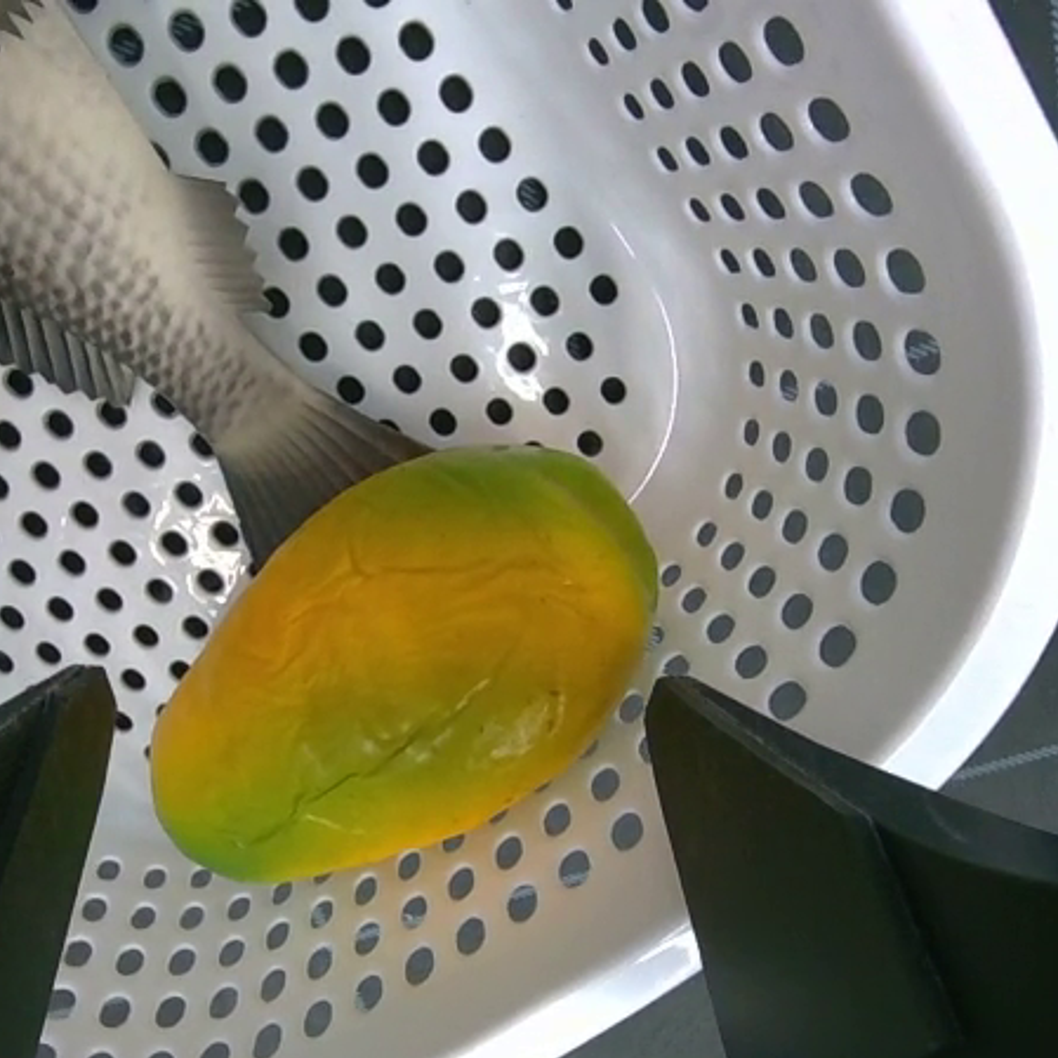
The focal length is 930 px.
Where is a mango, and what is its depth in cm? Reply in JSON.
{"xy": [422, 604], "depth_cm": 14.8}
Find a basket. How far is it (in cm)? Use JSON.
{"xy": [962, 356], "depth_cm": 12.0}
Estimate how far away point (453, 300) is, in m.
0.190
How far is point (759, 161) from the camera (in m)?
0.138
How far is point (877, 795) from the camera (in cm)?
9.0
